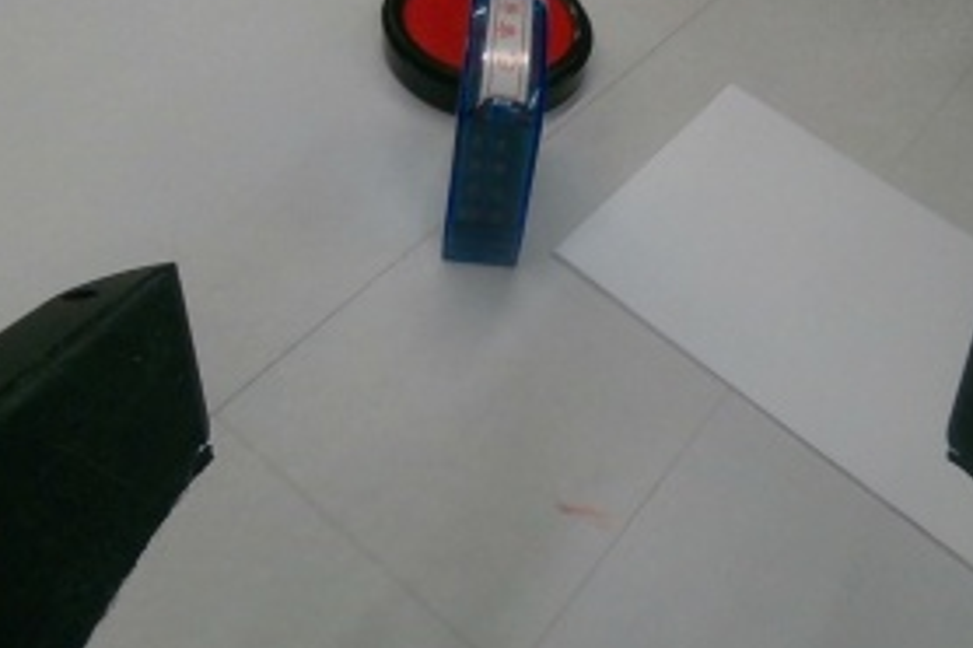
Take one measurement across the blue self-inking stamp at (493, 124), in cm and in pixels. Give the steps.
Physical size ≈ 1.8 cm
Opposite edges: (460, 121), (540, 130)
Size in the image = √((540 - 460)² + (130 - 121)²) = 81 px
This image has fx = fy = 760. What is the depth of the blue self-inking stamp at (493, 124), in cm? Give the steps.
Depth = focal length × physical size / size in the image = 760 × 1.8 / 81 = 16.9 cm
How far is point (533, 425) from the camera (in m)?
0.190
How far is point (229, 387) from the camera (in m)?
0.184
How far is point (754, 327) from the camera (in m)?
0.215
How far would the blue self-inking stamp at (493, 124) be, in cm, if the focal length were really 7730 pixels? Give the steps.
Depth = focal length × physical size / size in the image = 7730 × 1.8 / 81 = 171.8 cm
